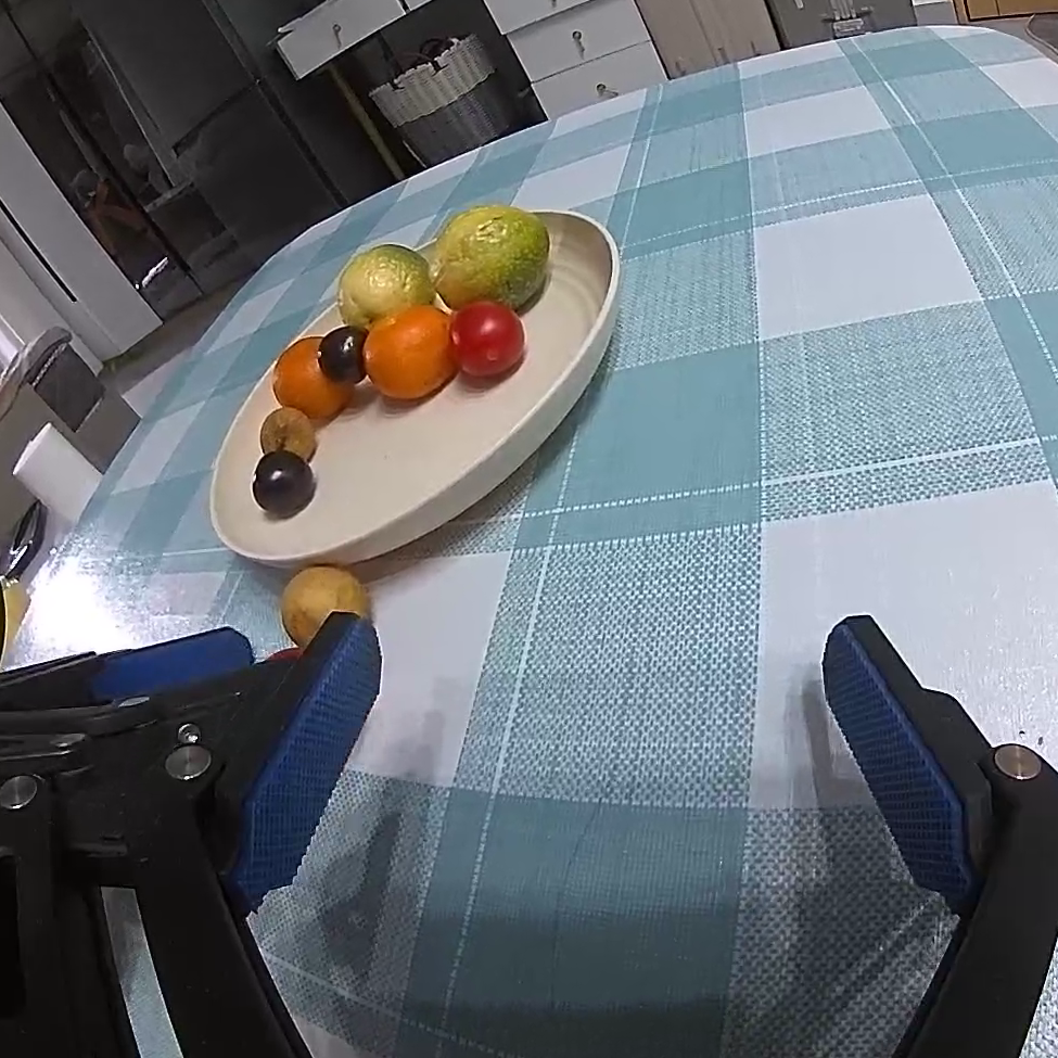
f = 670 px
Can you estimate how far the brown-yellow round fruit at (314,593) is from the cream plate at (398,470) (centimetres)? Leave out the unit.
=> 7
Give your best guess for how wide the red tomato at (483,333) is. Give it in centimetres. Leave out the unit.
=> 3
